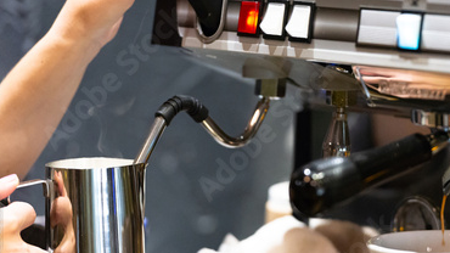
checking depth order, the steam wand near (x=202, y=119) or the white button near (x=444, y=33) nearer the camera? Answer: The white button, it seems.
